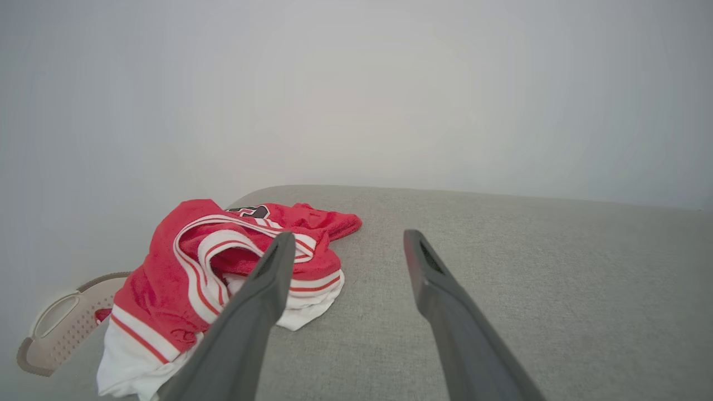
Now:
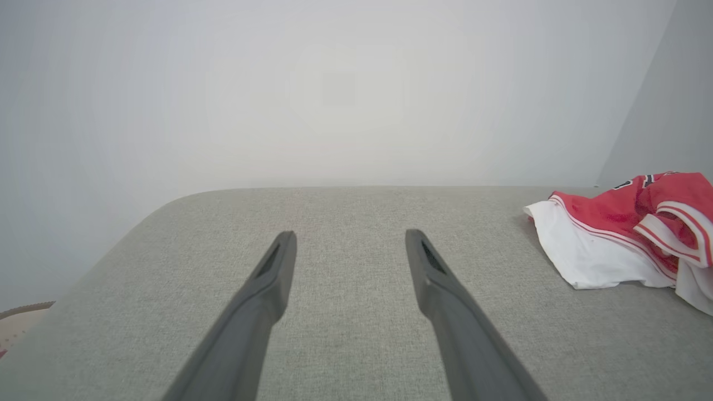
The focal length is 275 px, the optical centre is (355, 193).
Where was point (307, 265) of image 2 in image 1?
[381, 263]
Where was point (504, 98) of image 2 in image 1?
[597, 104]
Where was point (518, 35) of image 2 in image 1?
[618, 35]
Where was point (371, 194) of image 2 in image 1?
[443, 199]
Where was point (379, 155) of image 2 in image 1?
[449, 159]
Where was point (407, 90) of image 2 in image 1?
[486, 93]
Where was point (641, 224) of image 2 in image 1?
out of view
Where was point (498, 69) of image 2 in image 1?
[592, 72]
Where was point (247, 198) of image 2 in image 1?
[320, 193]
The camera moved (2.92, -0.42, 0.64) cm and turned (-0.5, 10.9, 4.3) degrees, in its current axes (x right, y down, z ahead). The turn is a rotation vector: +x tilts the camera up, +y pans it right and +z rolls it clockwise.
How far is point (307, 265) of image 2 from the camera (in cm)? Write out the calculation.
Same point in image 1: (381, 263)
Lens distortion: small
Corrected for the turn = (381, 263) rotated by (0.5, -10.9, -4.3) degrees = (334, 260)
Shift in x = 334 - 307 = 27 px
Pixels from centre = 334 - 355 = -21 px
Depth = (focal length * move right - pixels from centre * move ahead) / shift = (275 * 2.92 - (-21) * 0.64) / 27 = (803 - (-13.44)) / 27 = 816.44 / 27 = 30.2 cm
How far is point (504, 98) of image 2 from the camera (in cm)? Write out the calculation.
Same point in image 1: (597, 104)
Lens distortion: too large to triangulate
Depth by eye ~ 57.2 cm
